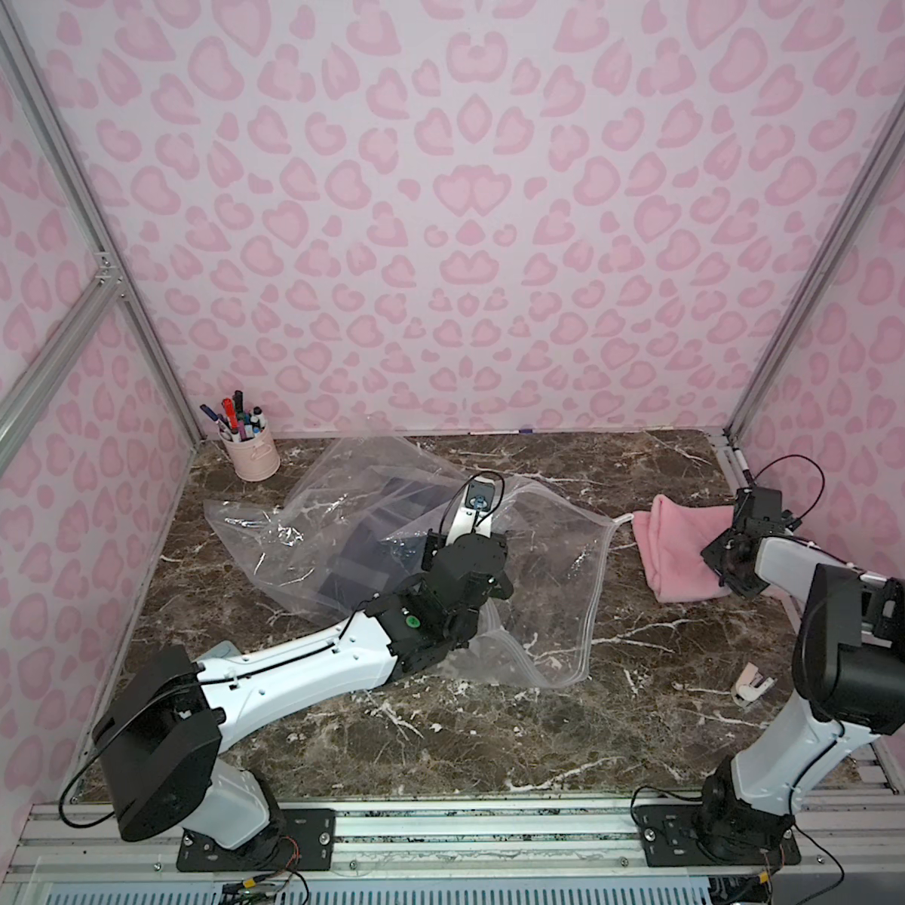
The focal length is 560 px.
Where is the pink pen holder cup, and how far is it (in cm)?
(259, 457), 110.4 cm
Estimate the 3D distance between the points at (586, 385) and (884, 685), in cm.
79.4
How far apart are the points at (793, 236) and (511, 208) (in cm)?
47.5
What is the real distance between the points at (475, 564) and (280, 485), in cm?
68.8
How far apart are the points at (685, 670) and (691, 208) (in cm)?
74.4
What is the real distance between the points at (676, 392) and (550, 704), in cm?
70.6
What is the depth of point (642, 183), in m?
0.883
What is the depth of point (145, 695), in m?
0.447
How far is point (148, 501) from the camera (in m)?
1.101
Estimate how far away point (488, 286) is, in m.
1.013
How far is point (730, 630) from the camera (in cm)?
94.1
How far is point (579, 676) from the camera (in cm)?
83.3
